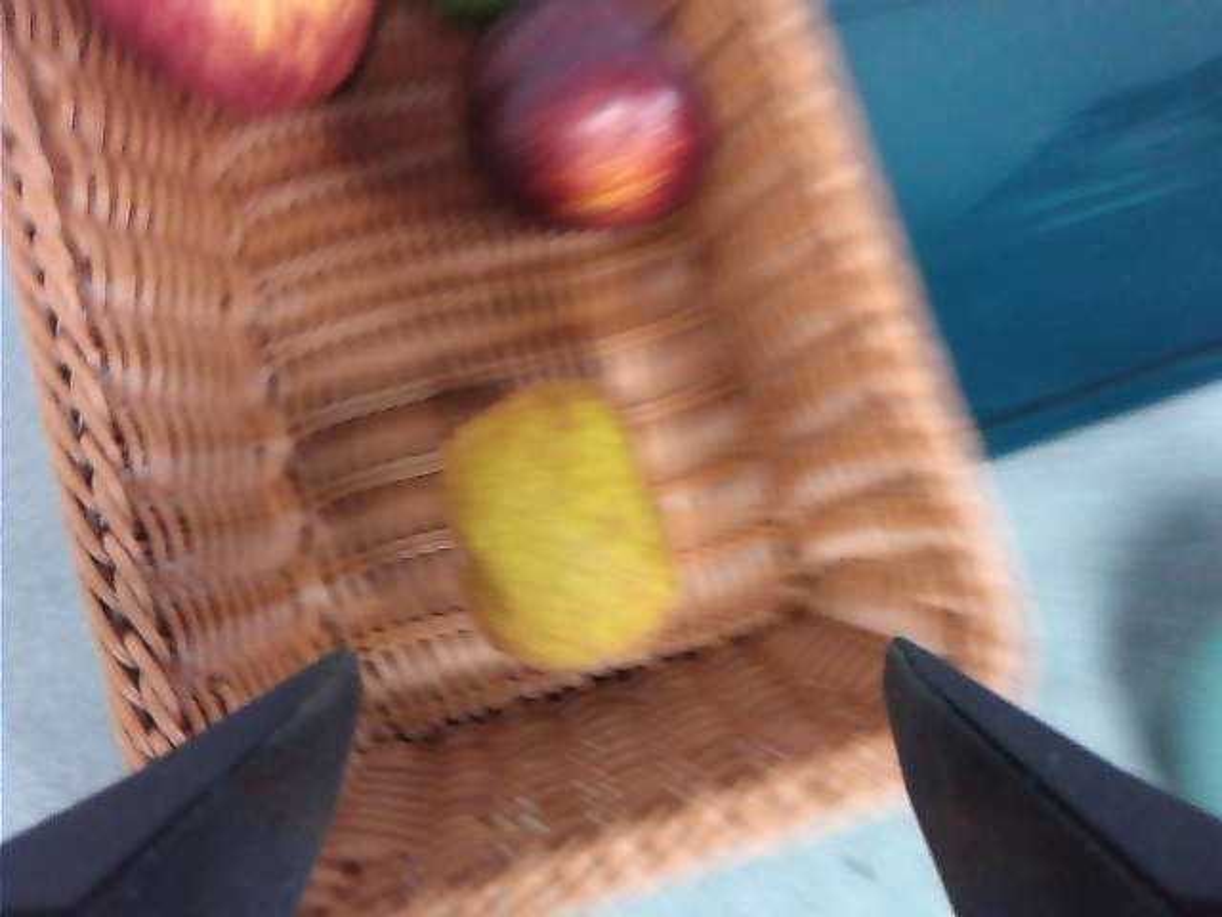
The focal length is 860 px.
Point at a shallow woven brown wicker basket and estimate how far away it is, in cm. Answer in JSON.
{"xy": [273, 304], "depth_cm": 24.8}
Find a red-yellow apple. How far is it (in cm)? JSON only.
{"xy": [252, 56], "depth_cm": 21.1}
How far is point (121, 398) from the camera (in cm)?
19.8
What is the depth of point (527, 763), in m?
0.218
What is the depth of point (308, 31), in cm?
21.4
